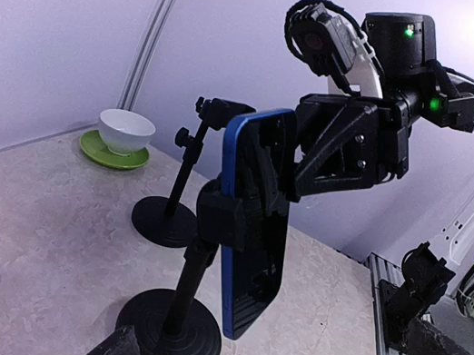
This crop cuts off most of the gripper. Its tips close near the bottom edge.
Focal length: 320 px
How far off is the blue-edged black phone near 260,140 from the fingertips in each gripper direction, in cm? Left by 0.6 centimetres / up by 3.6 centimetres / forward by 9.8 centimetres.
